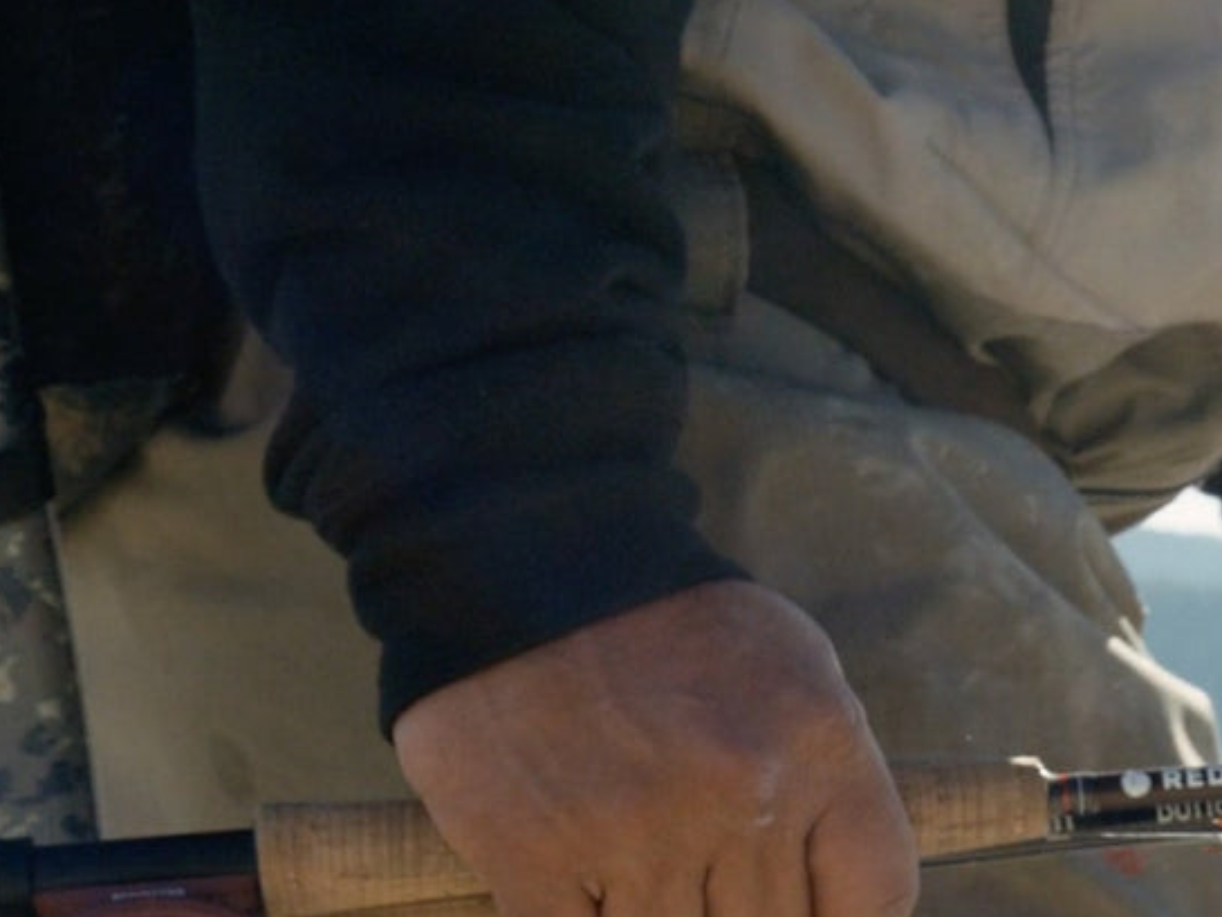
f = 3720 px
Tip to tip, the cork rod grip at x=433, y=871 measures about 0.18m.
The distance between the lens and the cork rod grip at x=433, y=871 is 0.84m.
